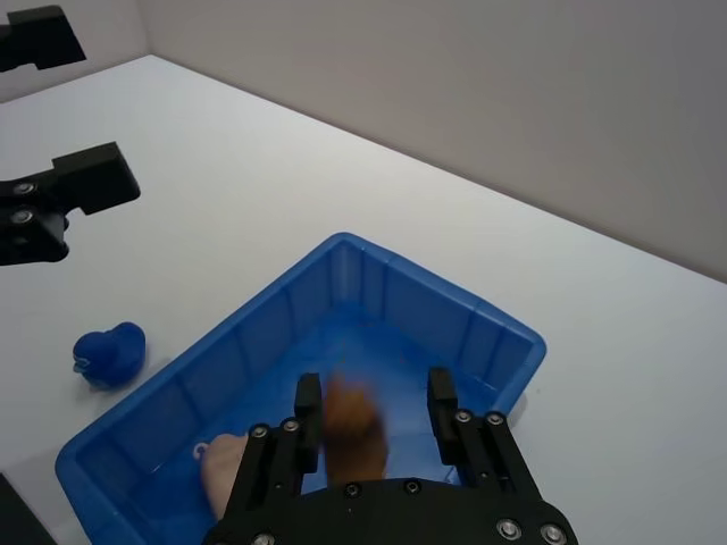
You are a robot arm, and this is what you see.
(1) is pixel x=81, y=132 closer than 30 cm to the camera
Yes or no?
Solution: no
(2) For pixel x=526, y=102 and pixel x=710, y=351, whose distance to the camera is larger?
Solution: pixel x=526, y=102
(3) Guess how far pixel x=613, y=83 is from the lens. A rough figure will do.
Solution: ~39 cm
